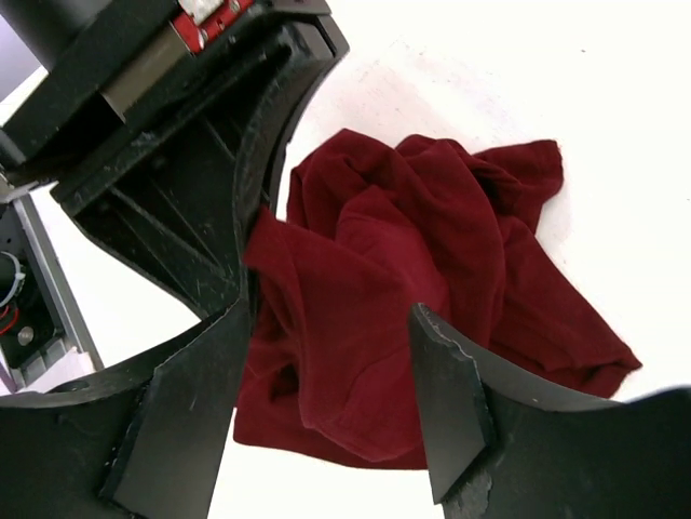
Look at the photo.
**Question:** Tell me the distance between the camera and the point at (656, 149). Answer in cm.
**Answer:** ~32 cm

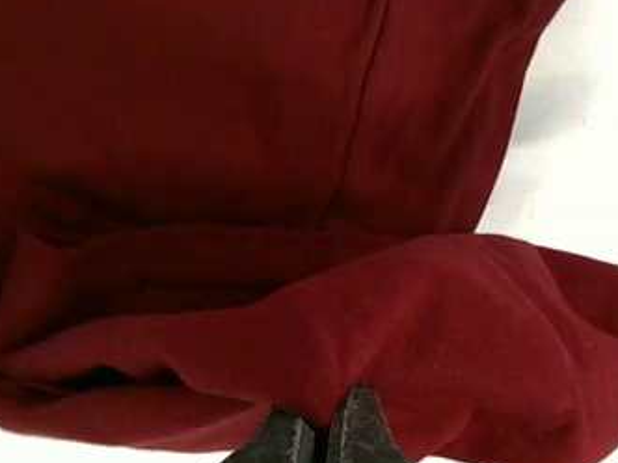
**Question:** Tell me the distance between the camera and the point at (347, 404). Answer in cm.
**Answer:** ~12 cm

